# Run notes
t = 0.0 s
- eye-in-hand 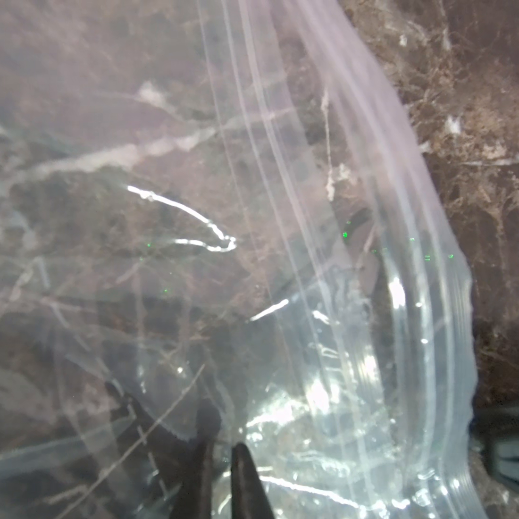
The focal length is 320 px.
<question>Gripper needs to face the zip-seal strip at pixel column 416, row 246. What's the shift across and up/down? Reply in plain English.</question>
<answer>To face the zip-seal strip at pixel column 416, row 246 head-on, the hand should translate 0.07 metres to the right and 0.05 metres up.</answer>
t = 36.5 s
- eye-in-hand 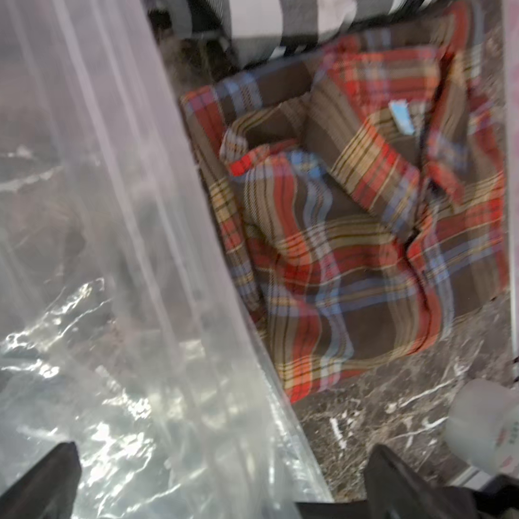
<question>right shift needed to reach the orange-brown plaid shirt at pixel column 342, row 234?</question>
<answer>Yep.</answer>
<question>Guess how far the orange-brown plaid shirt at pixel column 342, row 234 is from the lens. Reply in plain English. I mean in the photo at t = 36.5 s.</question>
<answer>Relative to the camera, the orange-brown plaid shirt at pixel column 342, row 234 sits at a depth of 0.24 metres.</answer>
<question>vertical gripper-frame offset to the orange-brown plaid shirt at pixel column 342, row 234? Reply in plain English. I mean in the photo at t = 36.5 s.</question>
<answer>The tool-frame vertical offset from the gripper line to the orange-brown plaid shirt at pixel column 342, row 234 comes out to 0.01 metres up.</answer>
